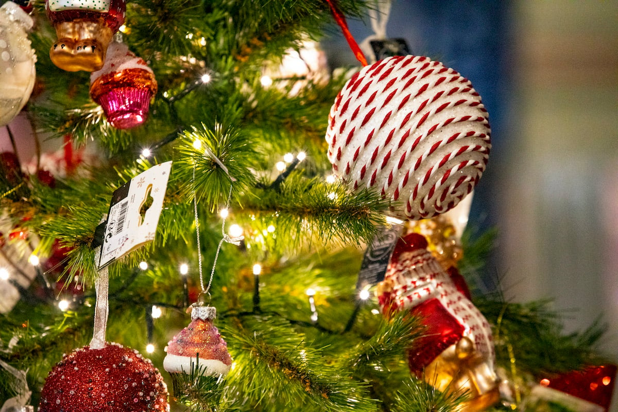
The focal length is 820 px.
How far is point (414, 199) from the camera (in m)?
0.443
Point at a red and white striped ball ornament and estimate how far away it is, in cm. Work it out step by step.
Location: (410, 135)
Edges: (341, 90), (478, 179)
Apparent size = sqrt((478 - 341)^2 + (179 - 90)^2) = 163 px
True size: about 8.7 cm
Depth = focal length * true size / apparent size = 820 * 8.7 / 163 = 43.8 cm
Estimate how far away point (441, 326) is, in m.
0.475
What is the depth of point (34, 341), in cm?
47.9
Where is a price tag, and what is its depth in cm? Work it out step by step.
Location: (135, 213)
Edges: (100, 267), (169, 161)
Apparent size = sqrt((169 - 100)^2 + (267 - 161)^2) = 126 px
True size: about 6.3 cm
Depth = focal length * true size / apparent size = 820 * 6.3 / 126 = 41.0 cm
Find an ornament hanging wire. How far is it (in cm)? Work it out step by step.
Location: (223, 229)
Edges: (208, 294), (213, 153)
Apparent size = sqrt((213 - 208)^2 + (294 - 153)^2) = 141 px
True size: about 7.4 cm
Depth = focal length * true size / apparent size = 820 * 7.4 / 141 = 43.0 cm
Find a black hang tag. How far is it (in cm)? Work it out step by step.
Location: (378, 256)
Edges: (359, 290), (394, 225)
Apparent size = sqrt((394 - 359)^2 + (290 - 225)^2) = 74 px
True size: about 4.5 cm
Depth = focal length * true size / apparent size = 820 * 4.5 / 74 = 49.9 cm
